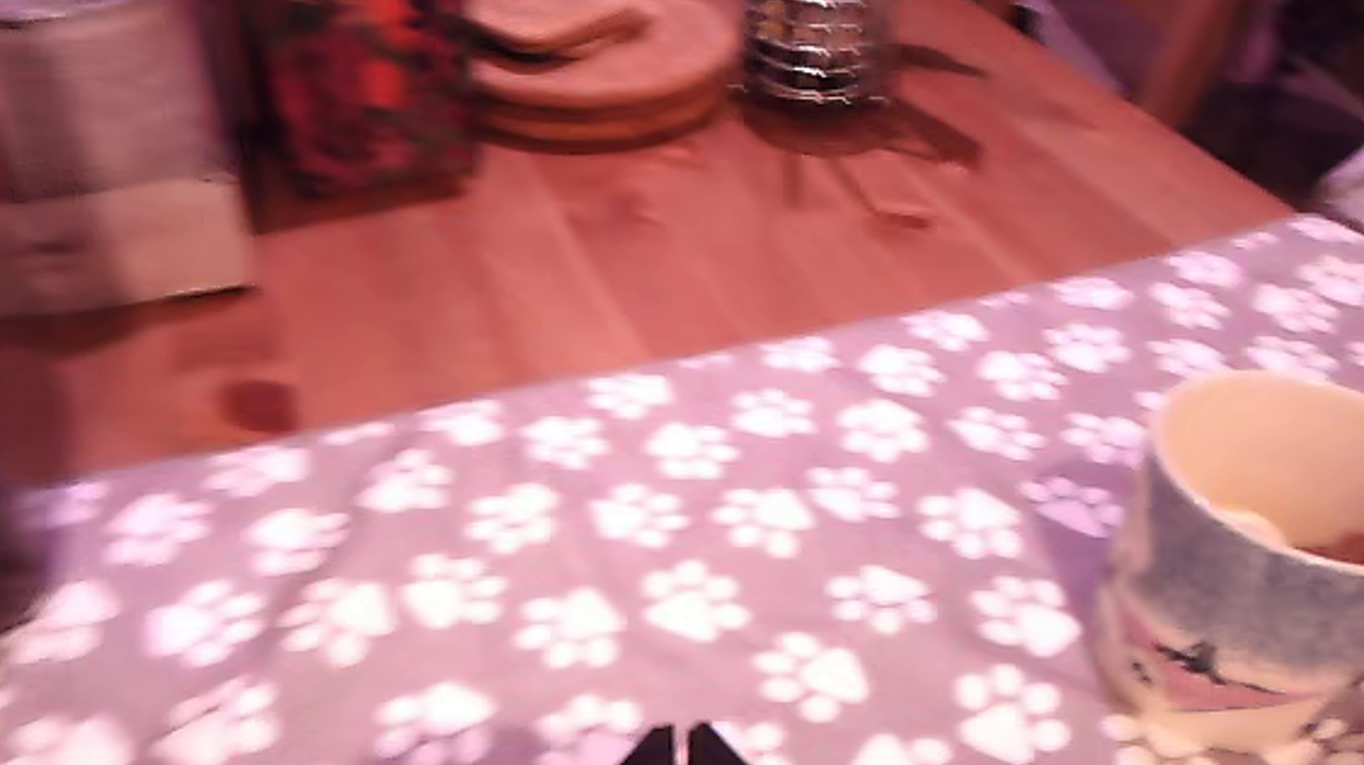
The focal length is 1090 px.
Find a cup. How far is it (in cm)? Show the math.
Position in the image: (1227, 630)
Endpoints: (1224, 749), (1295, 378)
Size in the image = sqrt((1295 - 1224)^2 + (749 - 378)^2) = 378 px
Actual size: about 10.8 cm
Depth = focal length * actual size / size in the image = 1090 * 10.8 / 378 = 31.1 cm
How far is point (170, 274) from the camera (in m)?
0.468
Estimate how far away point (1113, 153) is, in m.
0.608
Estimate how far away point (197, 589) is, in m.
0.350
